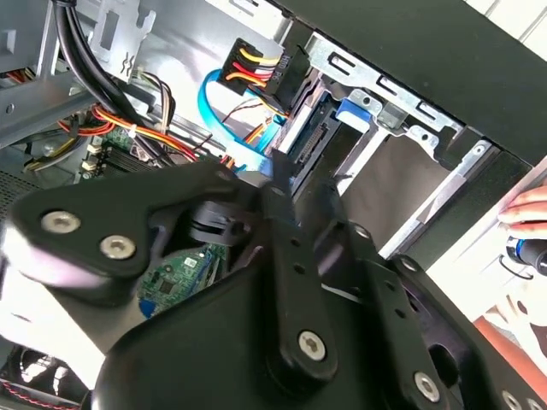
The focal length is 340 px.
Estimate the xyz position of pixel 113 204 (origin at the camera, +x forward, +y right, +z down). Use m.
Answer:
(0.078, -0.037, 0.000)

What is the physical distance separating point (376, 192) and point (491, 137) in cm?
13.5

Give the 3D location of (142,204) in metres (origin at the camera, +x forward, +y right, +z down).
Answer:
(0.082, -0.032, 0.000)

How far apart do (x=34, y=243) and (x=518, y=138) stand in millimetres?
182

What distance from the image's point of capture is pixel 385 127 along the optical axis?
0.169 m

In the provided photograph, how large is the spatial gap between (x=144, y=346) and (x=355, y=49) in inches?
5.14

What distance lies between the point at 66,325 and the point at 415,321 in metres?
0.077

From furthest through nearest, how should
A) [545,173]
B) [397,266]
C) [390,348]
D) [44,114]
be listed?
[545,173] → [44,114] → [397,266] → [390,348]

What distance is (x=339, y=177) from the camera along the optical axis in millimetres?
188

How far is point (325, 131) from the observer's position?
6.94 inches

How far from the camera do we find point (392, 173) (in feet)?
0.885

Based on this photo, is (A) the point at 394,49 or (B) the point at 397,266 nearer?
(B) the point at 397,266

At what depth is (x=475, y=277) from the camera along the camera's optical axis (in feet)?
1.347

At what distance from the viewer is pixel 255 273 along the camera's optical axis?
0.086m

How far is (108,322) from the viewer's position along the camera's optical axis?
6.4 centimetres

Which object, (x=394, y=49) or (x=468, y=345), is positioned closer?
(x=468, y=345)

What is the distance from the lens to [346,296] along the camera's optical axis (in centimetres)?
9.3

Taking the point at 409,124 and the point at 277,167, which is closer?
the point at 277,167

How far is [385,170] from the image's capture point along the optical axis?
0.944 ft

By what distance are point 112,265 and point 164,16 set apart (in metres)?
0.290

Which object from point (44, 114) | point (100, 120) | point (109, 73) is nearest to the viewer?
point (44, 114)

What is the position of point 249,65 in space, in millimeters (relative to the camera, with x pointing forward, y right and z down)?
(157, -11, -64)

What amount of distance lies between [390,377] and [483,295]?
1.445ft
